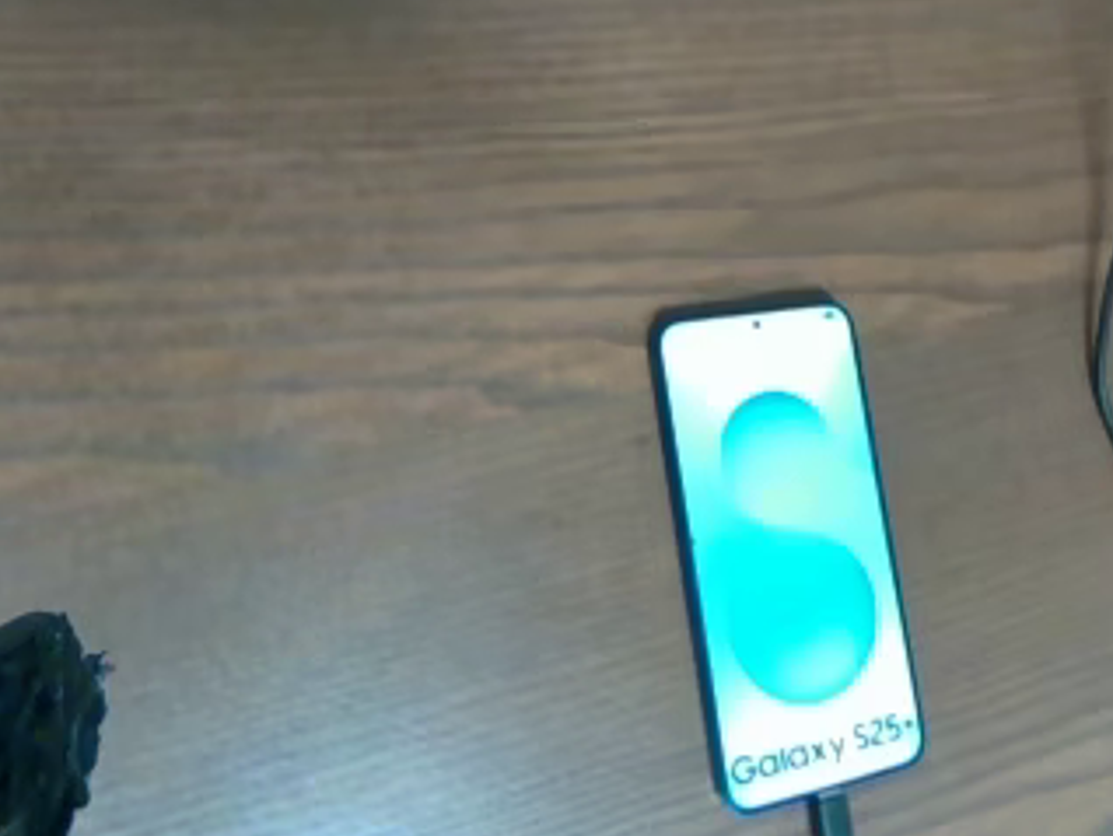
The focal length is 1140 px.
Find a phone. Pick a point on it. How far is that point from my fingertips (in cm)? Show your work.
Where the fingertips would meet: pixel (648, 683), depth ~ 9.5 cm
Phone: pixel (757, 362), depth ~ 38.4 cm
Forward = object depth - fingertip depth = 38.4 - 9.5 = 28.9 cm
Right of the fingertips ~ 3.4 cm
Down from the fingertips ~ -0.7 cm
Distance = sqrt(forward**2 + right**2 + down**2) = sqrt(28.9**2 + 3.4**2 + (-0.7)**2) = 29.1 cm
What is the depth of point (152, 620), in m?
0.31
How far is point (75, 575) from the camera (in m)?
0.30
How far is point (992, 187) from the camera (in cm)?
44.8
